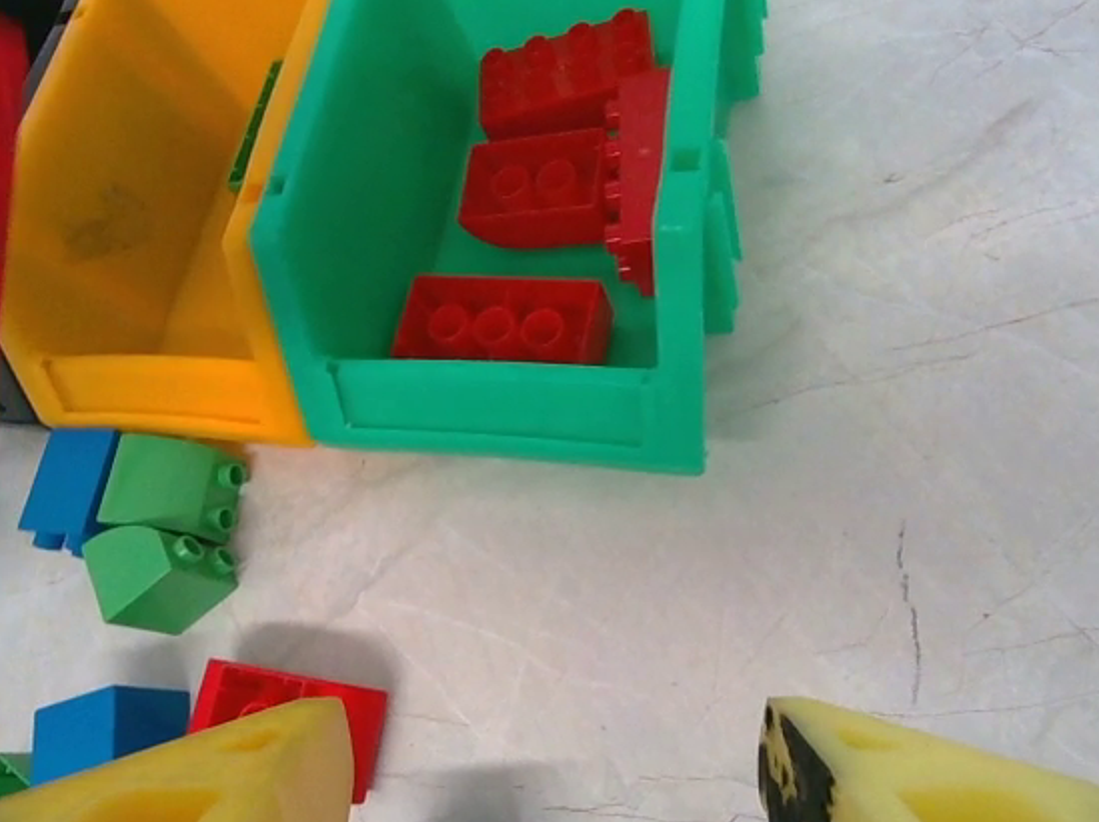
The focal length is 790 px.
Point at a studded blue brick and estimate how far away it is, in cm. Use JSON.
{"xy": [63, 501], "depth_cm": 27.0}
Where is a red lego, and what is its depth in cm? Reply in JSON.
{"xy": [553, 85], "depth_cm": 27.2}
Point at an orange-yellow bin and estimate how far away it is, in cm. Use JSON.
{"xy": [135, 329], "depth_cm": 30.9}
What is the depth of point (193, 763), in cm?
7.4
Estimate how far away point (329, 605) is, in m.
0.257
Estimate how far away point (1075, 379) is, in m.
0.204
